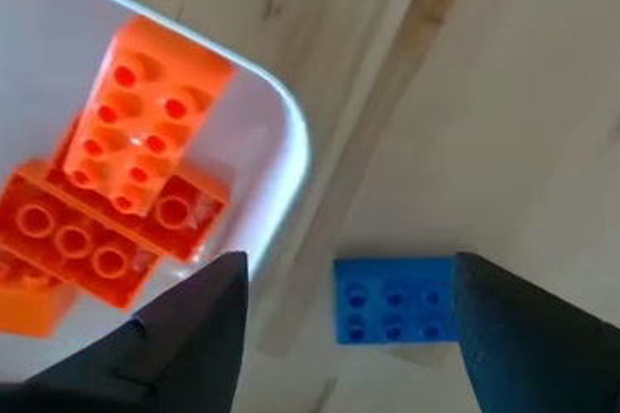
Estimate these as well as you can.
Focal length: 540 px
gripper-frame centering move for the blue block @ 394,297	Right by 2.5 centimetres and down by 6.5 centimetres
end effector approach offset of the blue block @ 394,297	9.9 centimetres
